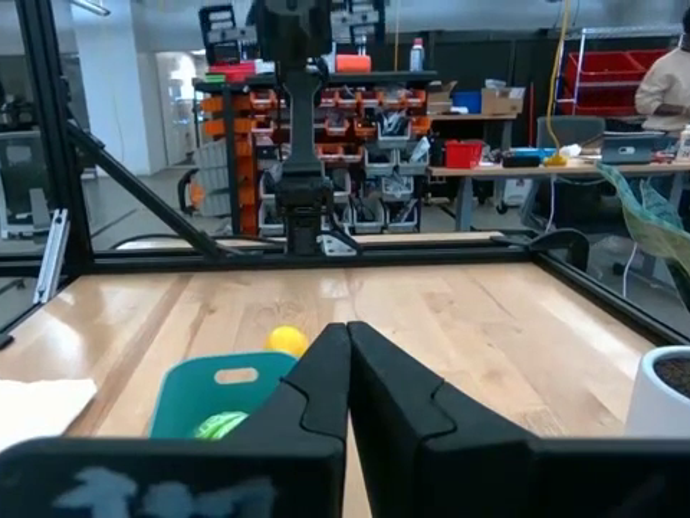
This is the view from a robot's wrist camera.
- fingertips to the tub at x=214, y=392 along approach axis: 0.209 m
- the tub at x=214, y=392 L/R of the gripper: Left
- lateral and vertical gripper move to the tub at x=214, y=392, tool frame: Left 0.077 m, down 0.169 m
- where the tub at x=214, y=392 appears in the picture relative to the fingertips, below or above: Below
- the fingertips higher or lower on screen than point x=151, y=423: Higher
